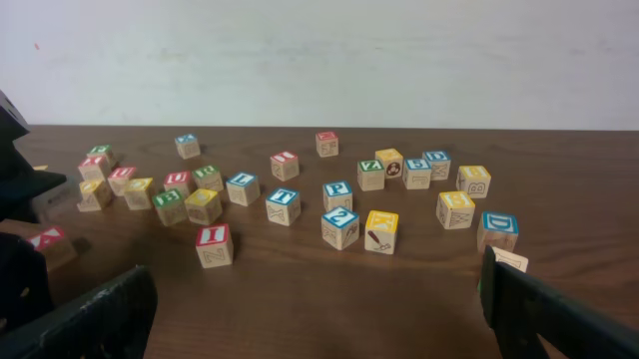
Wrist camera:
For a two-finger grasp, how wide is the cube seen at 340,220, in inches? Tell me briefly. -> The cube seen at 340,220 is approximately 1.5 in in width.
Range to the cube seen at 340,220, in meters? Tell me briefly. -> From where the picture was taken, the cube seen at 340,220 is about 0.335 m away.
